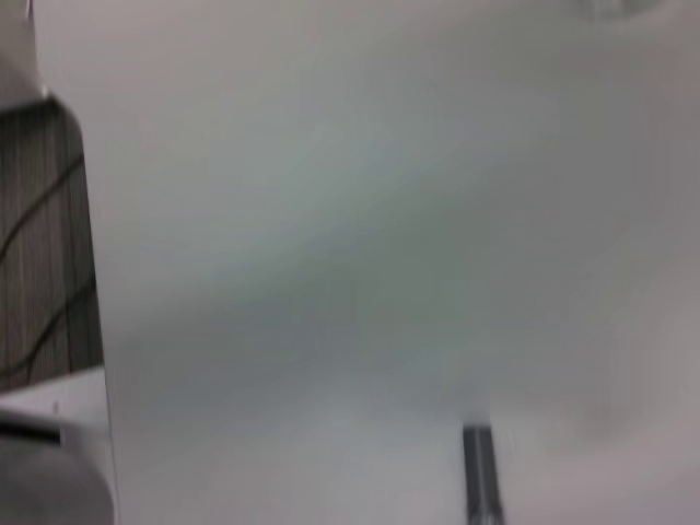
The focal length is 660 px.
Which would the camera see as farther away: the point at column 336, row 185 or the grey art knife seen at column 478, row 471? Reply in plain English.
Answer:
In this photo, of the point at column 336, row 185 and the grey art knife seen at column 478, row 471, the more distant one is the point at column 336, row 185.
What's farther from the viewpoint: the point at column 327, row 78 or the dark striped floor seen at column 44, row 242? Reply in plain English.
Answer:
Of the point at column 327, row 78 and the dark striped floor seen at column 44, row 242, the camera is farther from the dark striped floor seen at column 44, row 242.
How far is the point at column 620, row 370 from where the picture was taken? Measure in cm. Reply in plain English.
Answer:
The estimated depth of the point at column 620, row 370 from the camera is 26.8 cm.
